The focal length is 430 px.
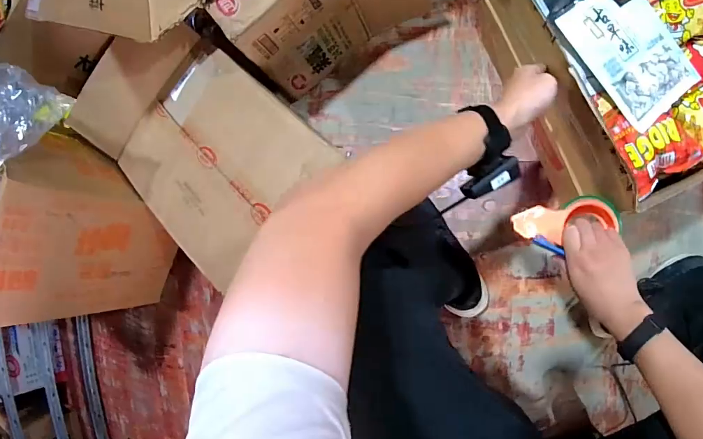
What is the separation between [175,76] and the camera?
2.615 ft

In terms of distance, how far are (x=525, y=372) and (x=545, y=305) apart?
0.151 metres

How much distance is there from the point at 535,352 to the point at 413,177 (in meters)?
0.595

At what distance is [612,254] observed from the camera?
0.451 m

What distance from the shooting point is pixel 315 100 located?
0.947 m

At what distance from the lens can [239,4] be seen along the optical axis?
646 mm

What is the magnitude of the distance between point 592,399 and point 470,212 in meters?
0.491

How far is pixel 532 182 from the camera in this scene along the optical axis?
0.807 meters

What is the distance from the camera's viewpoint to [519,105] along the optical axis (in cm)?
43.5

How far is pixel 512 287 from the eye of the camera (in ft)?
2.647

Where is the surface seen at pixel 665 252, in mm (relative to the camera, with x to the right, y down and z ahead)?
(647, 74, 718)

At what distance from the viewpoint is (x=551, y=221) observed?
508mm

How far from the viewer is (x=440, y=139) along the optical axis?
1.330 feet

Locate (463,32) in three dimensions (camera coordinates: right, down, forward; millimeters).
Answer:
(225, -416, 861)

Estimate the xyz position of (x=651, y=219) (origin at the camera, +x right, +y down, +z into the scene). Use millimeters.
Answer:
(616, 0, 732)
